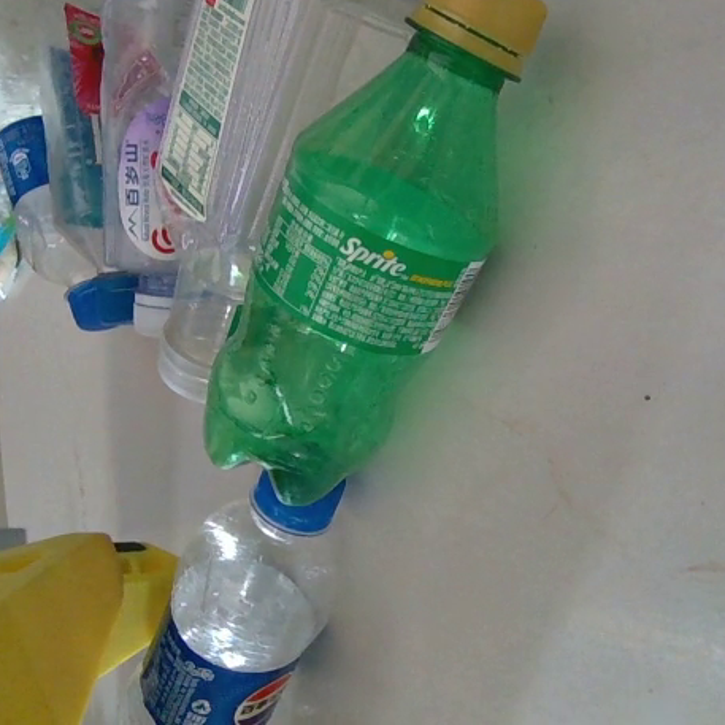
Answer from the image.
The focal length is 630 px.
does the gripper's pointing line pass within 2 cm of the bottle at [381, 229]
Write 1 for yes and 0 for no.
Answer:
0
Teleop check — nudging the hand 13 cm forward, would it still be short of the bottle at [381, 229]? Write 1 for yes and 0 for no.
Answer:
0
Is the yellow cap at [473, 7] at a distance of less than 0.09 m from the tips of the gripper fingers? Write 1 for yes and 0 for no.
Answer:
0
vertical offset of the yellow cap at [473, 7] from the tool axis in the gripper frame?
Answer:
up 7.7 cm
